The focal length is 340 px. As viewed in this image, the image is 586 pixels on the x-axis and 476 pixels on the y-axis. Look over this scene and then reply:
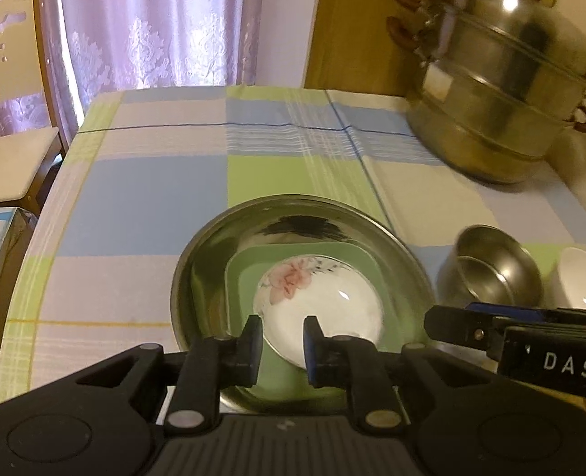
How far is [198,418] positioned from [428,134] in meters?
0.494

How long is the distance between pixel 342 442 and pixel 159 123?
474 mm

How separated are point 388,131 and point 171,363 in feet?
1.624

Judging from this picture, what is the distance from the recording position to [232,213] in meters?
0.295

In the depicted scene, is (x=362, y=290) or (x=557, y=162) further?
(x=557, y=162)

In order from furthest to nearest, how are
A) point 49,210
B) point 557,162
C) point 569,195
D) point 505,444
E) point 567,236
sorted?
point 557,162 > point 569,195 > point 567,236 > point 49,210 > point 505,444

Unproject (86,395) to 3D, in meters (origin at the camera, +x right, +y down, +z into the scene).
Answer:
(-0.046, 0.035, 0.059)

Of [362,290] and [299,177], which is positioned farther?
[299,177]

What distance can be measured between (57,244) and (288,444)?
33.4 cm

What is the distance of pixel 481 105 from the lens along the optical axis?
36.5cm

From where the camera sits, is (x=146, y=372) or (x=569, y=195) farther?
(x=569, y=195)

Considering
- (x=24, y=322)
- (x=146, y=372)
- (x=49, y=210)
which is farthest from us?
(x=49, y=210)

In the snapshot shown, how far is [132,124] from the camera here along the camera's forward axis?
1.394ft

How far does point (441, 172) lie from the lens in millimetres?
451

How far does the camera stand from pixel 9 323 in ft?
0.721

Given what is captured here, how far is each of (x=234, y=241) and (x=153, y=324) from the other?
99mm

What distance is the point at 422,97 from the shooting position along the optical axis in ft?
1.444

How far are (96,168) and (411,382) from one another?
0.411 m

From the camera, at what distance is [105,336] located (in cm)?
23.8

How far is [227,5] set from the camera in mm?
1087

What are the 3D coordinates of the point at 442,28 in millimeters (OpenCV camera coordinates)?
(201, -280, 354)

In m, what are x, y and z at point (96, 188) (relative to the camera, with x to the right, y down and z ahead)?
(-0.226, -0.058, 0.338)

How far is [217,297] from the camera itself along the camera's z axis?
26.3cm
